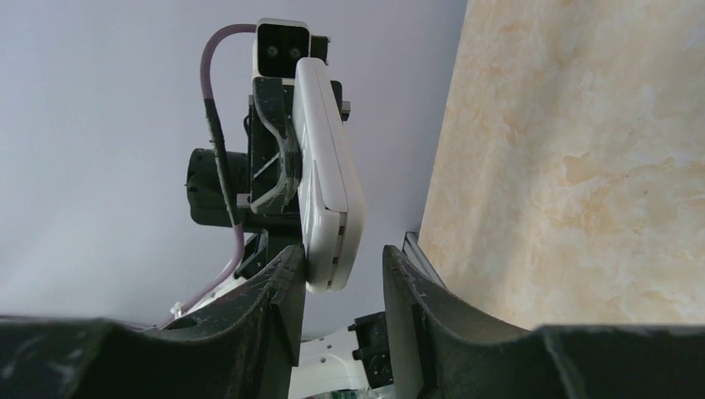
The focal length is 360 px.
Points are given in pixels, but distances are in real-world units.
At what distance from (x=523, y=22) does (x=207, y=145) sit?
1.717ft

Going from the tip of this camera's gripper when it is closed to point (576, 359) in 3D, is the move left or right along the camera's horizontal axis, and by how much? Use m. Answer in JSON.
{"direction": "right", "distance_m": 0.024}

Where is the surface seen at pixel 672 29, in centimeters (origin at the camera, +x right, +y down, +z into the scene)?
(22.6, -12.1, 25.1)

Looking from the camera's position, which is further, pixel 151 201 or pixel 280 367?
pixel 151 201

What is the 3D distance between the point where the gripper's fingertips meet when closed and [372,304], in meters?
0.70

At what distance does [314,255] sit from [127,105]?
0.62 meters

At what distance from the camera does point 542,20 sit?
15.20 inches

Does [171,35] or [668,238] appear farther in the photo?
[171,35]

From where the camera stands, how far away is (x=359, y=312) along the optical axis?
0.82 m

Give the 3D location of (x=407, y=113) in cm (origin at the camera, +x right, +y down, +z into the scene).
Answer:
(10.3, -16.5, 67.2)

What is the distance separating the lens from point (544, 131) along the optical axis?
0.37 meters

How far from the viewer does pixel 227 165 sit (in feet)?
1.02

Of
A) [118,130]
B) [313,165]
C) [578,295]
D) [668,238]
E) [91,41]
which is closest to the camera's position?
[313,165]

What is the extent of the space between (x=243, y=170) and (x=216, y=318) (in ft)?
0.88

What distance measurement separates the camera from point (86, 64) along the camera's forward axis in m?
0.57

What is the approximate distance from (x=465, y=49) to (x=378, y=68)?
15.1 centimetres

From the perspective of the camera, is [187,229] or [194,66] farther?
[187,229]

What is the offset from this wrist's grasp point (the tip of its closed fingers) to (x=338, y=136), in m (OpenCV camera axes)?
(-0.002, -0.048, 0.003)

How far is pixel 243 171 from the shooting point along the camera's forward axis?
32.5cm

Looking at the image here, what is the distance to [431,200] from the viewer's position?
0.65m

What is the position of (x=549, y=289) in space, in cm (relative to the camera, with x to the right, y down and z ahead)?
(19.2, 8.5, 34.7)

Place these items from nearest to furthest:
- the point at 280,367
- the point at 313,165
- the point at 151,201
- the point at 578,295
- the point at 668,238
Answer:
1. the point at 280,367
2. the point at 313,165
3. the point at 668,238
4. the point at 578,295
5. the point at 151,201

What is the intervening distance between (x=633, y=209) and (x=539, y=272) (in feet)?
0.39

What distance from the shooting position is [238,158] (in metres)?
0.33

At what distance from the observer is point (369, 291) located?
80.2cm

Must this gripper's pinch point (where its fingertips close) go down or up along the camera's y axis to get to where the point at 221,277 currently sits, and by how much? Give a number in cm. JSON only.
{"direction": "down", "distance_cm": 6.3}

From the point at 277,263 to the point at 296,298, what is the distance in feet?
0.04
